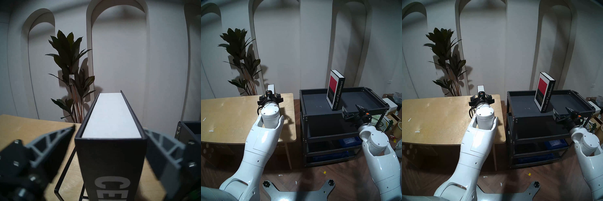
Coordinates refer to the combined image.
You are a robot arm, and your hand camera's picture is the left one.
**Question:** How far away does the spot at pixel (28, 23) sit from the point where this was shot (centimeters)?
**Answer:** 144.8 cm.

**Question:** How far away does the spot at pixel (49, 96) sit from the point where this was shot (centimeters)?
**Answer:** 184.4 cm.

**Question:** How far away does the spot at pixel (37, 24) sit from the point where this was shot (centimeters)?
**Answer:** 151.6 cm.

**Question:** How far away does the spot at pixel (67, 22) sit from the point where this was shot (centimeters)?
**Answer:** 122.9 cm.

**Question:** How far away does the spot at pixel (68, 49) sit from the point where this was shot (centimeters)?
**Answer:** 107.4 cm.

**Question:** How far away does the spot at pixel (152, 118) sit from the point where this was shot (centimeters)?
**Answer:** 130.7 cm.

